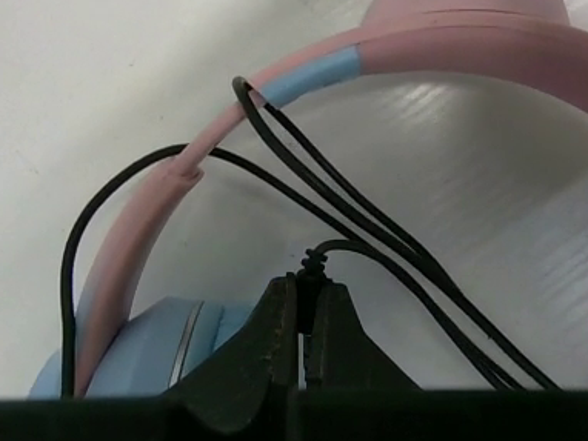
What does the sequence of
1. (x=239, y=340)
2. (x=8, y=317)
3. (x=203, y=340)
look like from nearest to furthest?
(x=239, y=340) < (x=203, y=340) < (x=8, y=317)

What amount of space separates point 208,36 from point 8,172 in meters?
0.075

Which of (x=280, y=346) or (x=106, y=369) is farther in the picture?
(x=106, y=369)

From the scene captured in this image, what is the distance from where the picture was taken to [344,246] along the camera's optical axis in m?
0.184

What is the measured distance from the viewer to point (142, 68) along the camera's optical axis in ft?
0.594

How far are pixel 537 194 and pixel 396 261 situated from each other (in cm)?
4.7

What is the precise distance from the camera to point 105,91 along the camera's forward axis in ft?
0.602

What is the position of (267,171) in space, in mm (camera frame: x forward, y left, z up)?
(183, 8, 15)

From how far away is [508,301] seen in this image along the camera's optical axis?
18.3 centimetres

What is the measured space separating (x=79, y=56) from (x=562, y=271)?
0.159 meters

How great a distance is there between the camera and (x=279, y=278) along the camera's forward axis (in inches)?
5.64

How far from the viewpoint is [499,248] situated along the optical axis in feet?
0.590

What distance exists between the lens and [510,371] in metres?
0.186

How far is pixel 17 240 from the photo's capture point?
19.6 centimetres

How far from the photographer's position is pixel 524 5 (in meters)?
0.149

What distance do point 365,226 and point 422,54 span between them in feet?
0.202

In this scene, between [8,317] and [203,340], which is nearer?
[203,340]

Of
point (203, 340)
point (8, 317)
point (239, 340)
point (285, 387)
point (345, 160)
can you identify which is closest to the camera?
point (285, 387)

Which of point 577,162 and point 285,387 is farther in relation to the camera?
point 577,162

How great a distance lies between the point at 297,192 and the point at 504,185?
6.2 centimetres

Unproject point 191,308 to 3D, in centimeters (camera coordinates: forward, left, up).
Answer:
(17.0, 2.8, -2.4)

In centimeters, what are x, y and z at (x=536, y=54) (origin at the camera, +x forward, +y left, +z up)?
(12.8, -5.3, 3.6)

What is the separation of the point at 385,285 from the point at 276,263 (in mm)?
34
